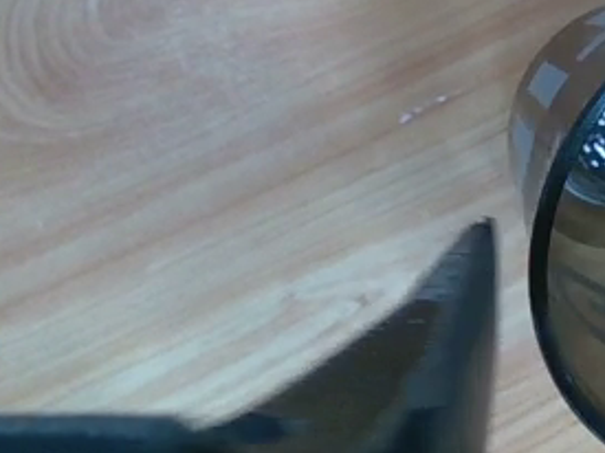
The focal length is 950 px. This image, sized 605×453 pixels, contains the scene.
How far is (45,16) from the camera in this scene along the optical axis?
0.754 feet

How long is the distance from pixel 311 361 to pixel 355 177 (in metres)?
0.05

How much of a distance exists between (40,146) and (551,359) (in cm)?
13.8

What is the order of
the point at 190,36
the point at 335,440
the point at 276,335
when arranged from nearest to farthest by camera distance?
1. the point at 335,440
2. the point at 190,36
3. the point at 276,335

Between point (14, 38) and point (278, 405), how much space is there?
16.6cm

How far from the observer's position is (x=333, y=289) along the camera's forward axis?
0.818 ft

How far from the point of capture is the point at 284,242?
246mm

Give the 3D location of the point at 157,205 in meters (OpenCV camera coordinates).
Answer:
(-0.033, -0.006, 0.244)

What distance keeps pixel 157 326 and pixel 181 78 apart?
0.206 ft

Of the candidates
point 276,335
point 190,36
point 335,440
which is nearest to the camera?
point 335,440

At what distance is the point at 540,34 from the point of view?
0.23 m

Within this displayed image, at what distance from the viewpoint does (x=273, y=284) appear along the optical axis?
24.9cm

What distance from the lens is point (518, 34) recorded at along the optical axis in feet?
0.74

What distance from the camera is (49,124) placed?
0.781ft

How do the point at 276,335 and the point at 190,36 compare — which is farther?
the point at 276,335

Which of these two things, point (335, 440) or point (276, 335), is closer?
point (335, 440)

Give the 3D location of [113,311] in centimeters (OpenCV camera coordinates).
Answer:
(-4.3, 2.0, 25.3)

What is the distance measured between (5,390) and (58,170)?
58 mm

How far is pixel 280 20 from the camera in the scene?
0.746 feet

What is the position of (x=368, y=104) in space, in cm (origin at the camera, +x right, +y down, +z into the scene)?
(1.6, -2.9, 23.3)

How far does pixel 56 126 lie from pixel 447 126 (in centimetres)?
9.0

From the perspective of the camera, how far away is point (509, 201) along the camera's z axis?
0.24 m
